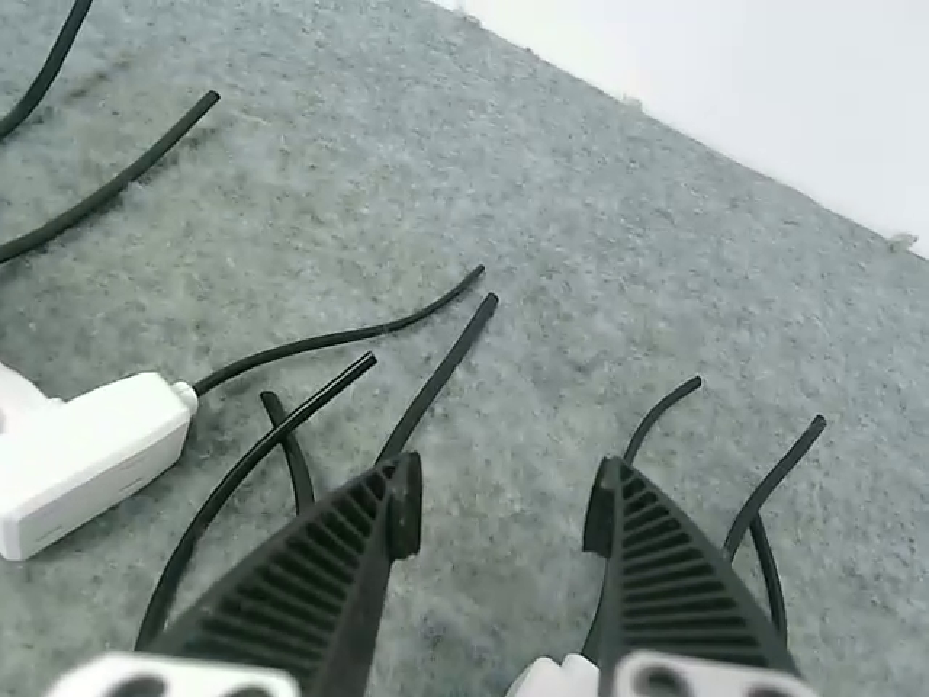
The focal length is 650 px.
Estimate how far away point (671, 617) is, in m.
0.085
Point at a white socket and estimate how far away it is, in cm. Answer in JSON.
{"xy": [87, 450], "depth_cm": 15.9}
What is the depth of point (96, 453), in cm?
16.0
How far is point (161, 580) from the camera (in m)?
0.172
